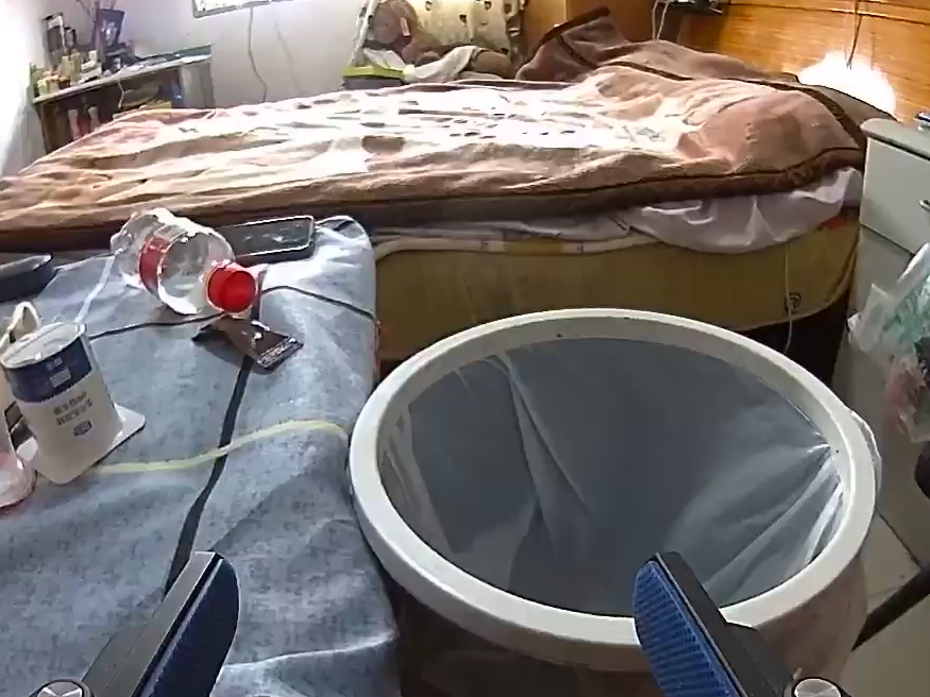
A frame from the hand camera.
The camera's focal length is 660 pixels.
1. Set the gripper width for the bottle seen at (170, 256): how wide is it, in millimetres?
about 60 mm
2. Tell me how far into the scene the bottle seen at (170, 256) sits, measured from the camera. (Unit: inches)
about 16.3 in
